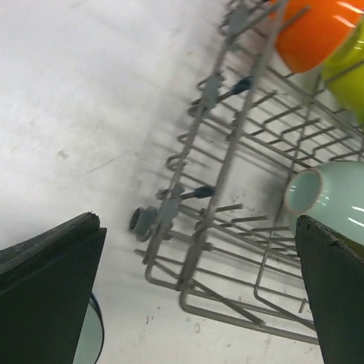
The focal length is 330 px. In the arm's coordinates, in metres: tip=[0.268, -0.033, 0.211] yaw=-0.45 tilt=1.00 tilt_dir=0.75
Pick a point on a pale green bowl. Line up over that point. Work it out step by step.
Pale green bowl: pixel (345, 203)
Where the gripper would land: (105, 202)
Offset right in the picture ~ 0.192 m
Offset up in the picture ~ 0.001 m
Picture right, in the arm's axes = (cos(yaw), sin(yaw)) = (cos(-0.45), sin(-0.45)) = (0.900, -0.435)
Picture up, in the arm's axes = (-sin(yaw), cos(yaw)) = (0.435, 0.900)
Move = offset right * picture right + offset up * picture up = 0.192 * (0.900, -0.435) + 0.001 * (0.435, 0.900) = (0.173, -0.083) m
New position = tip + move = (0.268, -0.033) + (0.173, -0.083) = (0.441, -0.116) m
Length of the move = sqrt(0.173**2 + (-0.083)**2) = 0.192 m
Lined up before the move (within 0.02 m)? 0.192 >= 0.02, so no
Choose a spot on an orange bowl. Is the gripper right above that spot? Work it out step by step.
Orange bowl: pixel (318, 28)
Where the gripper would land: (105, 202)
Offset right in the picture ~ 0.166 m
Offset up in the picture ~ 0.162 m
Picture right, in the arm's axes = (cos(yaw), sin(yaw)) = (cos(-0.45), sin(-0.45)) = (0.900, -0.435)
Picture up, in the arm's axes = (-sin(yaw), cos(yaw)) = (0.435, 0.900)
Move = offset right * picture right + offset up * picture up = 0.166 * (0.900, -0.435) + 0.162 * (0.435, 0.900) = (0.220, 0.074) m
New position = tip + move = (0.268, -0.033) + (0.220, 0.074) = (0.488, 0.041) m
Length of the move = sqrt(0.220**2 + 0.074**2) = 0.232 m
Lined up (within 0.02 m)? 0.232 >= 0.02, so no
